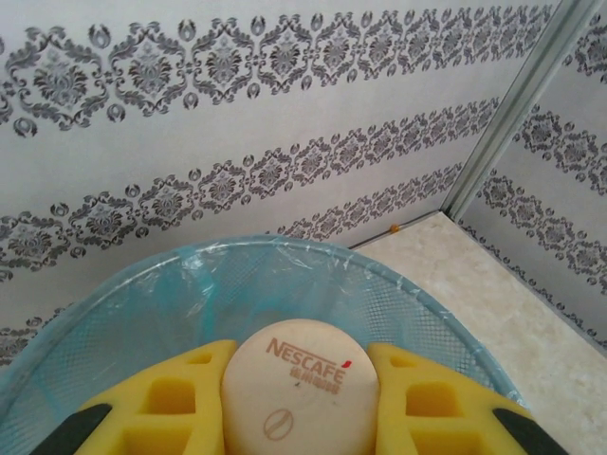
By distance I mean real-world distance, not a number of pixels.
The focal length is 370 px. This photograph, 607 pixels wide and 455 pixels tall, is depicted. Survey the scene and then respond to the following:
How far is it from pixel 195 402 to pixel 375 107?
0.440 metres

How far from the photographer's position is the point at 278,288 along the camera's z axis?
0.273 metres

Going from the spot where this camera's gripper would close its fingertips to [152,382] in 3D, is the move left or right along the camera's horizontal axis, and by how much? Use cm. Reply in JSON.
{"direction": "left", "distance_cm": 2.8}

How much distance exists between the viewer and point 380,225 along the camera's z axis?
68.9cm

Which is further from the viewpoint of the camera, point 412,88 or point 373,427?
point 412,88

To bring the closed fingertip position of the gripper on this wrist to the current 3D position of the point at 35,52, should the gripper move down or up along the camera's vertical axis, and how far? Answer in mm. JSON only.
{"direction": "up", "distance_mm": 145}

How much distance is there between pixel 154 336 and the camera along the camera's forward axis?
0.768 feet

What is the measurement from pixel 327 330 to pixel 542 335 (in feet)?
2.116

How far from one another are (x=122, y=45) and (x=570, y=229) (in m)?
0.697

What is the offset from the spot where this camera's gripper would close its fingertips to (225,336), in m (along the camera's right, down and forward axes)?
(-0.052, 0.042, 0.172)

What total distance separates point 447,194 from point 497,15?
36.8 centimetres

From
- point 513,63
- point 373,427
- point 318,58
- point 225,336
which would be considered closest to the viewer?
point 373,427

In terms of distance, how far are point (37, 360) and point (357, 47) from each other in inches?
14.32

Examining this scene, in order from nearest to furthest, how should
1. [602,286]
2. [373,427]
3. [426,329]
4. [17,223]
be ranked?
[373,427] < [426,329] < [17,223] < [602,286]

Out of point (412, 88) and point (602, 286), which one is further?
point (602, 286)

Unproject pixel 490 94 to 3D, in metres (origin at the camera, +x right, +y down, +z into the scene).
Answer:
(0.305, -0.215, 0.583)

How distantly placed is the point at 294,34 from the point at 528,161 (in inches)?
20.32

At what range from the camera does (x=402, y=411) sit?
0.061 m

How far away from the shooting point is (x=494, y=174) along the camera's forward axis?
2.299ft

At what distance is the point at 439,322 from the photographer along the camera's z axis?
0.774 ft

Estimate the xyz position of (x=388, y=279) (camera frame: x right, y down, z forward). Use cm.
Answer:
(6.2, 3.3, 25.3)

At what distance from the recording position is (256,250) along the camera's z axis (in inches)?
10.09

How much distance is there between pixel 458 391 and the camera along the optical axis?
0.218 ft

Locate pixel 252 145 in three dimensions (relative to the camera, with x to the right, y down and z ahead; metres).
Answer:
(-0.046, -0.087, 0.383)

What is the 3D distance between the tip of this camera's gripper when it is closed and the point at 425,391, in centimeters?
3.4

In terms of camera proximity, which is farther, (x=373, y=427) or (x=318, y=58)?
(x=318, y=58)

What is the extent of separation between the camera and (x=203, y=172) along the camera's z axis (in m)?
0.371
